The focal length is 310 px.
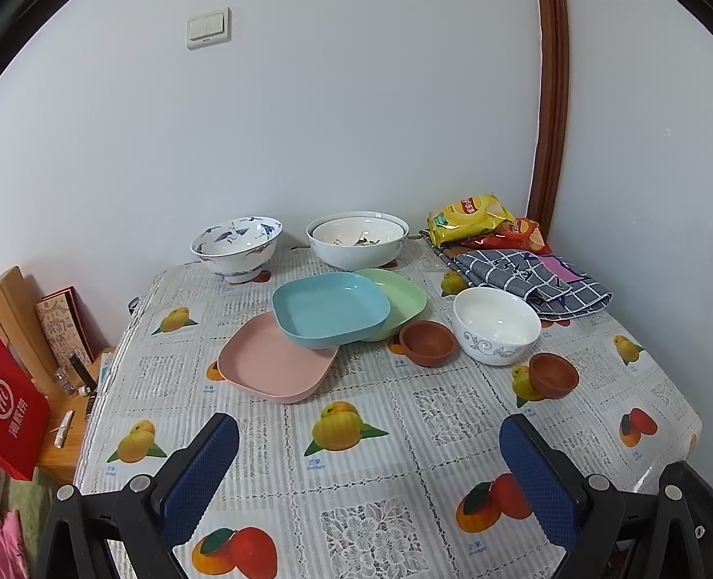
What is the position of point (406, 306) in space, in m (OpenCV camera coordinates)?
(0.075, 0.025, 0.473)

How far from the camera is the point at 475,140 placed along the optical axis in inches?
26.40

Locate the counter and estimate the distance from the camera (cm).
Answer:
[426,482], 24.9 cm

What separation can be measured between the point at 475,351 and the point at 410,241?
1.336 ft

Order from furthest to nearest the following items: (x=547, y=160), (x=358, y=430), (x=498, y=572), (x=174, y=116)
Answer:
(x=547, y=160) → (x=174, y=116) → (x=358, y=430) → (x=498, y=572)

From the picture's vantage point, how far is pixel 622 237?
519mm

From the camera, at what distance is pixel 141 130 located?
492 mm

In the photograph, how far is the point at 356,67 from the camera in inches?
21.31

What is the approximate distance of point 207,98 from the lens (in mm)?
504

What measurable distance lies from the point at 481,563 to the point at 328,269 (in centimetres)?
53.1

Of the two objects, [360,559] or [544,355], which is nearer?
[360,559]

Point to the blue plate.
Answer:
[331,309]

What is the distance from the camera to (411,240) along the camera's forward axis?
717 millimetres

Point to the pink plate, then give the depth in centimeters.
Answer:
[274,365], 37.8 centimeters

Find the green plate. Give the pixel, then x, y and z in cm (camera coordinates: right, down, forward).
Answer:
[401, 299], at (7.0, 1.6, 48.7)

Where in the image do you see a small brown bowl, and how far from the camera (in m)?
[554, 375], 0.338 m

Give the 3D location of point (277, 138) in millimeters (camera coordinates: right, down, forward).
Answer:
(-164, -319, 588)

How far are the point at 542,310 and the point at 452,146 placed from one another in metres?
0.446

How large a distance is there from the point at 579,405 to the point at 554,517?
35.1cm

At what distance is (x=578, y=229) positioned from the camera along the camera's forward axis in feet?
2.154

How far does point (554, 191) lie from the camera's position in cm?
70.9

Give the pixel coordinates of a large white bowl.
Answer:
(358, 246)

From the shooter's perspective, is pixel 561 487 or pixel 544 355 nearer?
pixel 561 487
